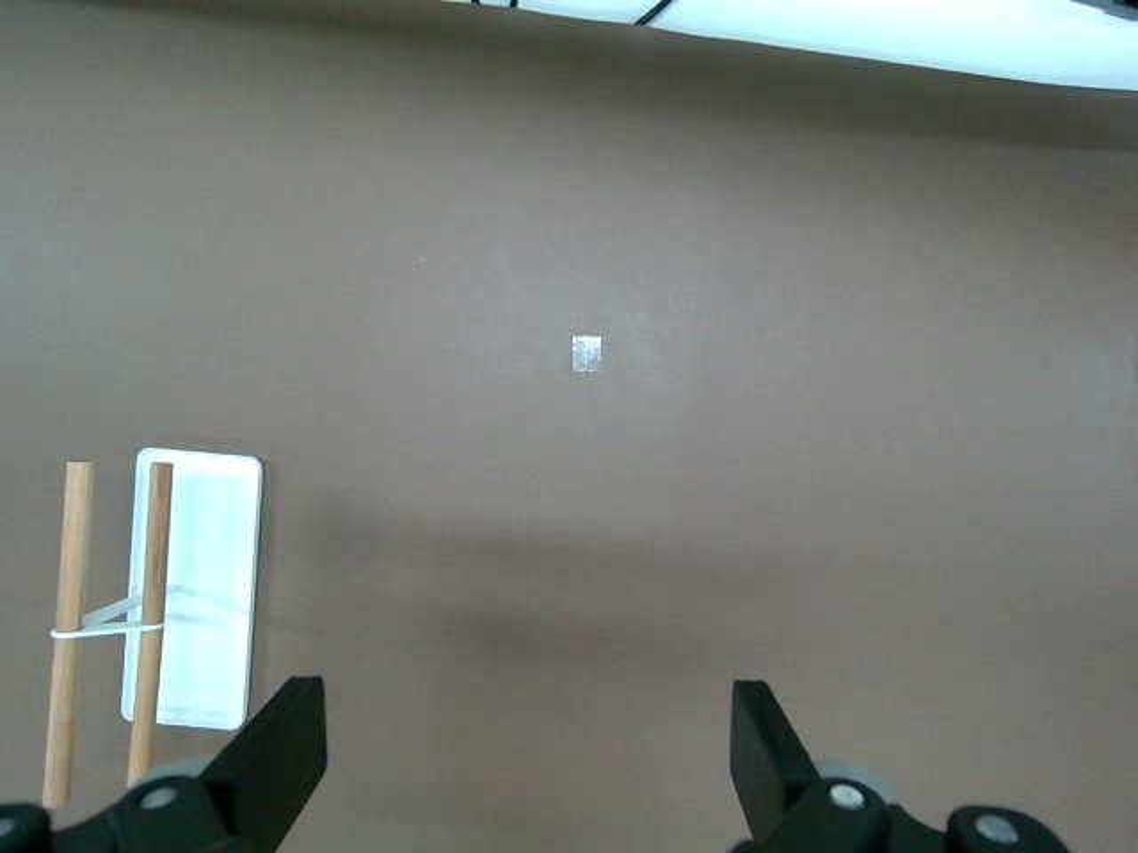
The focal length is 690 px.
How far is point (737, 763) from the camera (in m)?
0.144
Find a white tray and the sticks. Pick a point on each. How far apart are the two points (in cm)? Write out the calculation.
White tray: pixel (223, 535), depth ≈ 59.9 cm
Sticks: pixel (72, 622), depth ≈ 46.7 cm
Gap in the image plane ≈ 5.5 cm
Depth gap = 59.9 − 46.7 = 13.2 cm
Distance = √(gap in the image plane² + depth gap²) = √(5.5² + 13.2²) = 14.3 cm
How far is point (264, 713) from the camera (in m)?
0.132
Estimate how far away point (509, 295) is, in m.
0.597
